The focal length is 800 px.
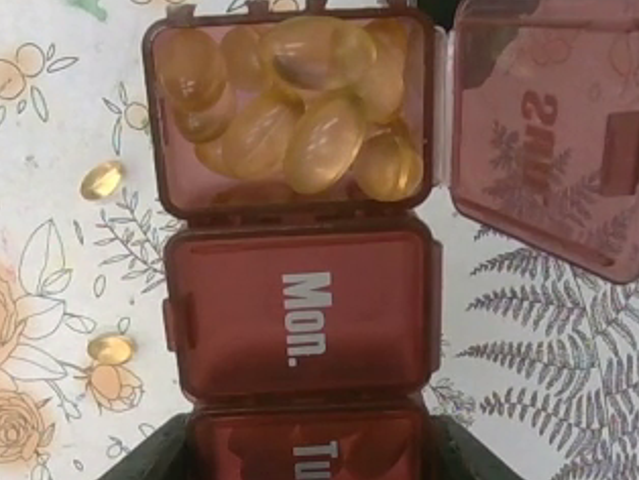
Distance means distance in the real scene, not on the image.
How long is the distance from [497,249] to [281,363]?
0.187m

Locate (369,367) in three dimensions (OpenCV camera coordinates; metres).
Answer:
(0.007, 0.019, 0.117)

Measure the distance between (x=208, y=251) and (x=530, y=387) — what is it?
8.51 inches

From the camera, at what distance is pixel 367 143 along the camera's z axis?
4.34 inches

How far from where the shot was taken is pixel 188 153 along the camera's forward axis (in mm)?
111

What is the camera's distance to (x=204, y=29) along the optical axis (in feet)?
0.345

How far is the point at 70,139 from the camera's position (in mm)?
262

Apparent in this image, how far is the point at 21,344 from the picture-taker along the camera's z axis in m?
0.266

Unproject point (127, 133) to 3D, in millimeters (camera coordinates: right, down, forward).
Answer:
(-62, -34, 264)

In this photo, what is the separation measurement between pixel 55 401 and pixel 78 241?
0.056 m

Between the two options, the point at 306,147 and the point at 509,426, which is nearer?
the point at 306,147

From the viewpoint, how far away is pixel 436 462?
0.126m

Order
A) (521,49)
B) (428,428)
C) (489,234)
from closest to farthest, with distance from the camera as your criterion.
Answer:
(521,49) → (428,428) → (489,234)

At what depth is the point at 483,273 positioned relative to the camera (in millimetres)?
290

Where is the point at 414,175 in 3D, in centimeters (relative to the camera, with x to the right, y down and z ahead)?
(1.3, -0.9, 11.1)

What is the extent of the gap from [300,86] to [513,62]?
0.089 ft

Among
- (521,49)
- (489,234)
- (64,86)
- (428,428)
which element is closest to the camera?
(521,49)

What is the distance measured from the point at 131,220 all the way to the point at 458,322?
121 mm

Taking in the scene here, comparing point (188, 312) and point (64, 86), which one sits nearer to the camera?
point (188, 312)

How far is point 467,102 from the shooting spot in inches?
4.24

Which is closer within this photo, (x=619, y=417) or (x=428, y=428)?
(x=428, y=428)

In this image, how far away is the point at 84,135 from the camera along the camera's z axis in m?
0.262
